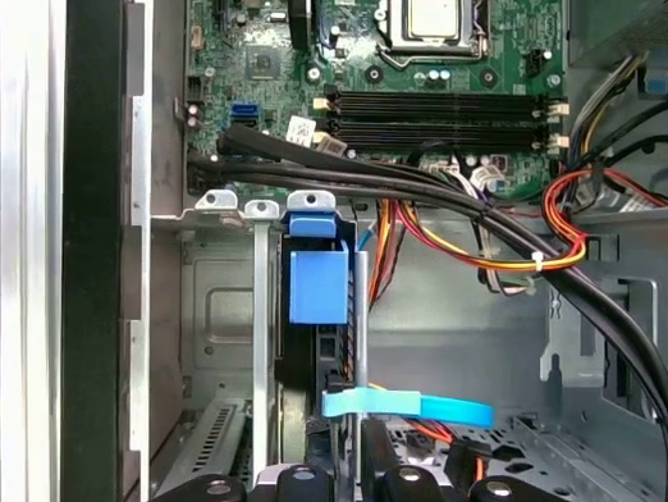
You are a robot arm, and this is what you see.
From where the picture was taken, the spot at pixel (303, 351) is about 18.7 centimeters away.
The picture puts the spot at pixel (580, 23) at a depth of 33.0 centimeters.
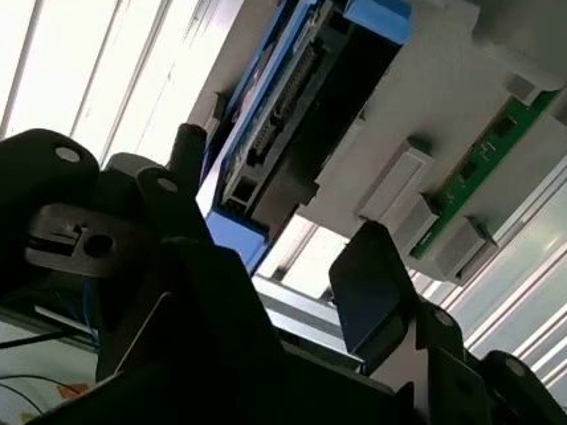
From where the picture was taken, the spot at pixel (17, 47) is about 28.4 centimeters away.
The picture puts the spot at pixel (523, 221) at a depth of 35.2 centimeters.
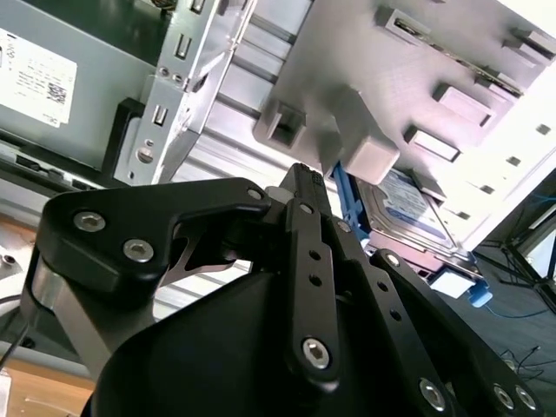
From where the picture was taken, the spot at pixel (429, 80) is about 32.1 centimeters away.
The picture puts the spot at pixel (225, 379) at a depth of 6.0 centimeters.
